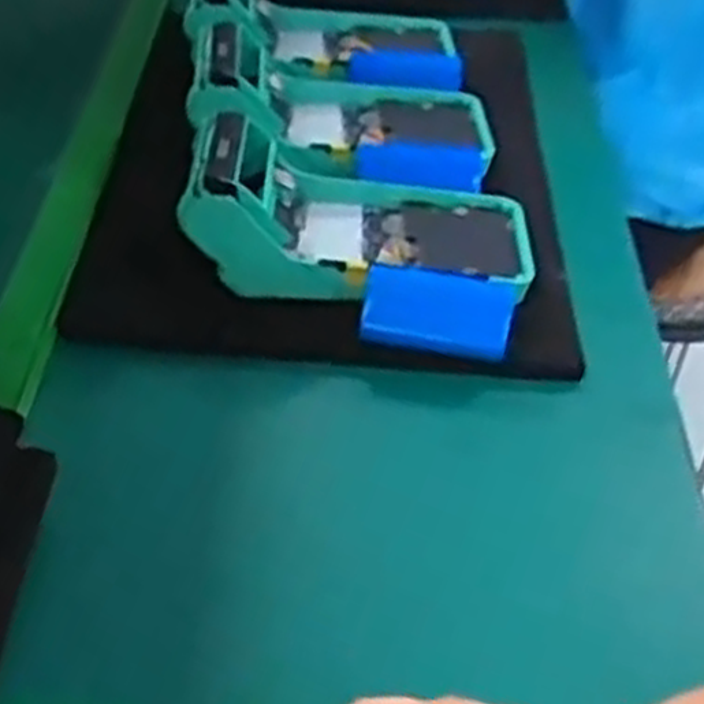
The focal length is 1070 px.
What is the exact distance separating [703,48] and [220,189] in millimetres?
578

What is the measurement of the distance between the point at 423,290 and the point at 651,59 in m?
0.496

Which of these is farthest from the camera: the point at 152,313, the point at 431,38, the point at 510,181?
the point at 431,38

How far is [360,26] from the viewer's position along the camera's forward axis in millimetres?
716

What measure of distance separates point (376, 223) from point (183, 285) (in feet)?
0.346

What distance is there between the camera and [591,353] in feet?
1.684

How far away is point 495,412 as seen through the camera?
49.8cm

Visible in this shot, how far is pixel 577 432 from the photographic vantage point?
0.492 m

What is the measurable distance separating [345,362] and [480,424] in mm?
68

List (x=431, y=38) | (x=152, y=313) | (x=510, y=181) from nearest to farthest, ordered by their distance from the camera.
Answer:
1. (x=152, y=313)
2. (x=510, y=181)
3. (x=431, y=38)

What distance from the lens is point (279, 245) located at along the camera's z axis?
503 millimetres

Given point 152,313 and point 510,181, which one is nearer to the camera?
point 152,313

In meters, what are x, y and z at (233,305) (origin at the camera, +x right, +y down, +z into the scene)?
(-0.059, -0.023, 0.521)

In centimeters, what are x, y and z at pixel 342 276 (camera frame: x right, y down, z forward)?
(-0.5, -3.5, 50.6)

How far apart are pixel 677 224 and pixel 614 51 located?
7.14 inches

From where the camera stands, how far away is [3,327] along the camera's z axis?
481mm

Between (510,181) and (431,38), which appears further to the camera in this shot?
(431,38)

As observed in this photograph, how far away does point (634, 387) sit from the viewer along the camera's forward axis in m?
0.488

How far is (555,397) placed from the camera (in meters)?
0.497

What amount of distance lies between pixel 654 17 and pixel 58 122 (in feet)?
1.555

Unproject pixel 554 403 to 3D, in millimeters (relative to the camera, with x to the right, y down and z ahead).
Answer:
(91, 23, 496)

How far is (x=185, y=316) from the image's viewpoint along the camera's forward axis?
0.519 metres
